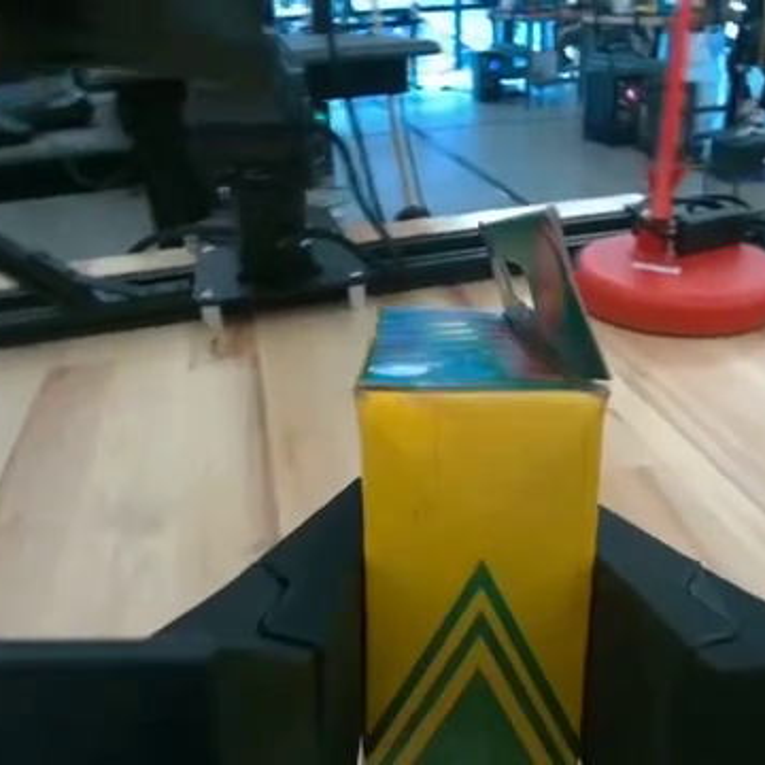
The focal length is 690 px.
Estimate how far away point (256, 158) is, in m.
0.461
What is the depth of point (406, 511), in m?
0.078
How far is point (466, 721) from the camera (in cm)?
8.2
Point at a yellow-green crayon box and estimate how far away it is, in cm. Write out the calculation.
Pixel: (479, 383)
Edge pixels: (364, 486), (596, 486)
Span in the image = 596 − 364 = 232 px
Physical span ≈ 2.6 cm
Depth = focal length × physical span ÷ span in the image = 690 × 2.6 ÷ 232 = 7.7 cm
